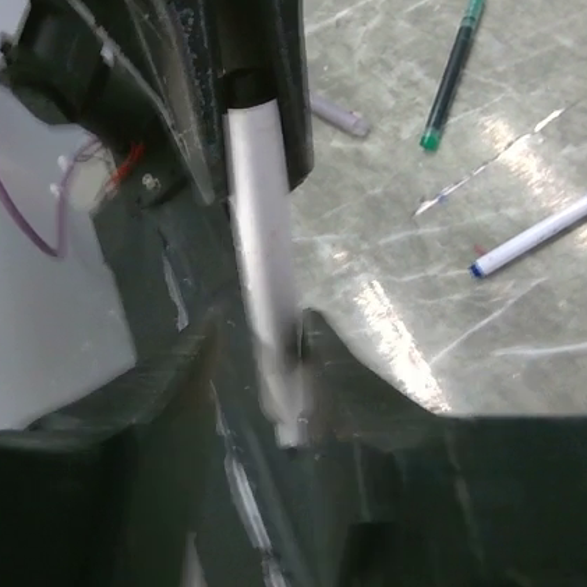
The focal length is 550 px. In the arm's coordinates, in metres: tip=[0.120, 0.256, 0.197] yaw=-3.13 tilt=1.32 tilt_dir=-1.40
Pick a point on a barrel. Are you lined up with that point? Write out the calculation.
Barrel: at (258, 201)
Spot straight below the gripper: (260, 321)
Gap right in the image ≈ 0.019 m
Gap up in the image ≈ 0.019 m
Image right, in the arm's axes = (cos(yaw), sin(yaw)) = (cos(-3.13), sin(-3.13)) = (-1.000, -0.012)
Image up, in the arm's axes = (-sin(yaw), cos(yaw)) = (0.012, -1.000)
Move = gap right × image right + gap up × image up = 0.019 × (-1.000, -0.012) + 0.019 × (0.012, -1.000) = (-0.019, -0.019) m
New position = tip + move = (0.120, 0.256) + (-0.019, -0.019) = (0.101, 0.237) m
Distance to move = √((-0.019)² + (-0.019)²) = 0.027 m
Lined up (within 0.02 m)? 0.027 ≥ 0.02, so no
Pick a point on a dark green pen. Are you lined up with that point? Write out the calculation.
Dark green pen: at (453, 62)
Spot straight below the gripper: (260, 321)
Gap right in the image ≈ 0.026 m
Gap up in the image ≈ 0.210 m
Image right, in the arm's axes = (cos(yaw), sin(yaw)) = (cos(-3.13), sin(-3.13)) = (-1.000, -0.012)
Image up, in the arm's axes = (-sin(yaw), cos(yaw)) = (0.012, -1.000)
Move = gap right × image right + gap up × image up = 0.026 × (-1.000, -0.012) + 0.210 × (0.012, -1.000) = (-0.023, -0.210) m
New position = tip + move = (0.120, 0.256) + (-0.023, -0.210) = (0.097, 0.046) m
Distance to move = √((-0.023)² + (-0.210)²) = 0.211 m
Lined up (within 0.02 m)? 0.211 ≥ 0.02, so no
